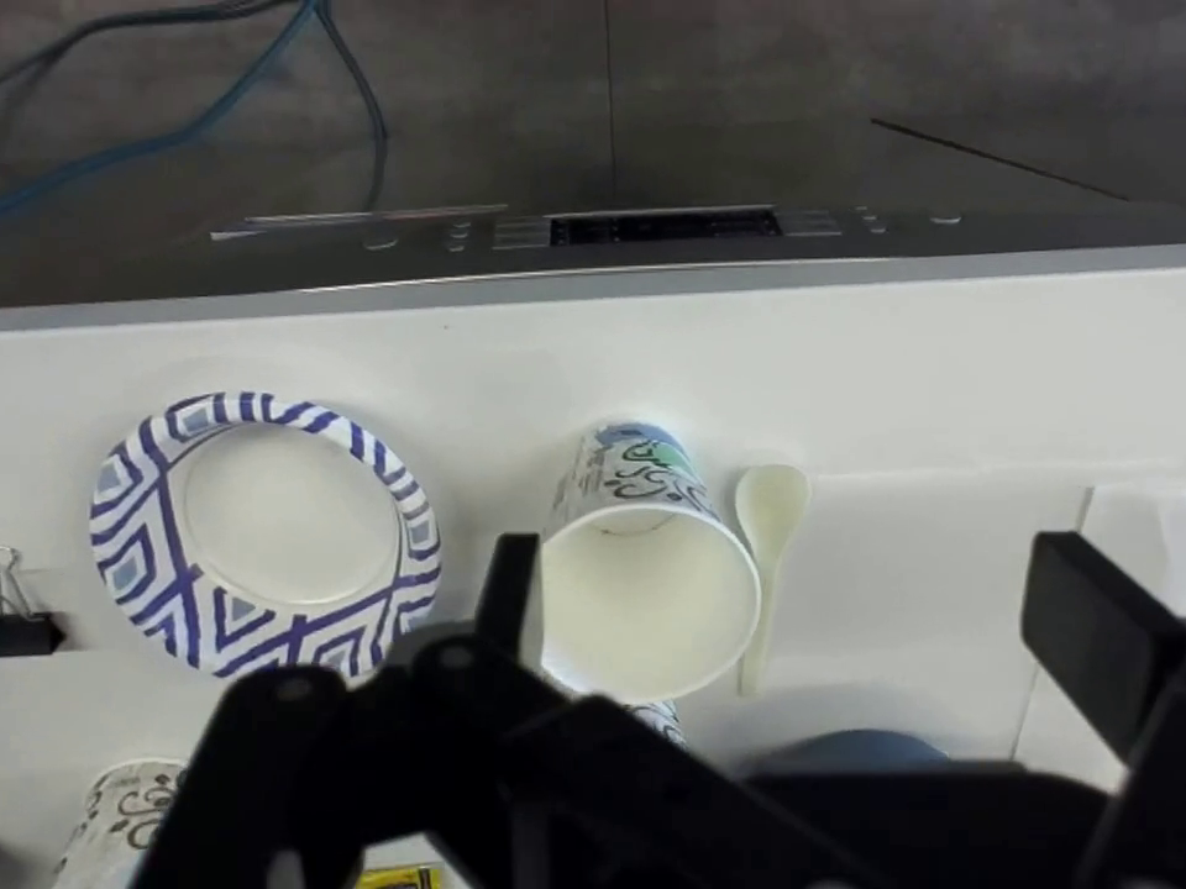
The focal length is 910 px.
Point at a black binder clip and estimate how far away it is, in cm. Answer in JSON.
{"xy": [22, 634], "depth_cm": 44.4}
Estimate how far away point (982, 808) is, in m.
0.09
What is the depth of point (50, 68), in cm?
115.5
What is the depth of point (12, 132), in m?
1.18
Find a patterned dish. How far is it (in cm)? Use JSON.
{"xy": [225, 627], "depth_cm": 43.4}
